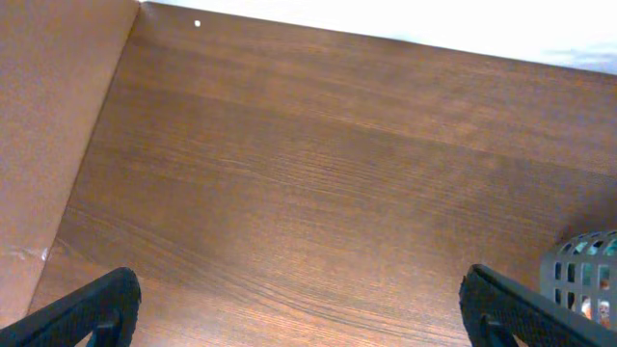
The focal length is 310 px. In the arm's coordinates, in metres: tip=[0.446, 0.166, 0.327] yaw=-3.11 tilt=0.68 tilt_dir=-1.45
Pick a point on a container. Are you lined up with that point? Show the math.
Container: pixel (588, 275)
Where the gripper would land if lowered straight down: (326, 254)
Gap right in the picture ≈ 0.272 m
Gap up in the picture ≈ -0.018 m
Picture right, in the arm's axes = (cos(yaw), sin(yaw)) = (cos(-3.11), sin(-3.11)) = (-1.000, -0.032)
Picture up, in the arm's axes = (-sin(yaw), cos(yaw)) = (0.032, -1.000)
Move = gap right × picture right + gap up × picture up = 0.272 × (-1.000, -0.032) + (-0.018) × (0.032, -1.000) = (-0.273, 0.009) m
Goal = tip + move = (0.446, 0.166) + (-0.273, 0.009) = (0.173, 0.175) m
Distance to move = √((-0.273)² + 0.009²) = 0.273 m
Lined up (within 0.02 m)? 0.273 ≥ 0.02, so no
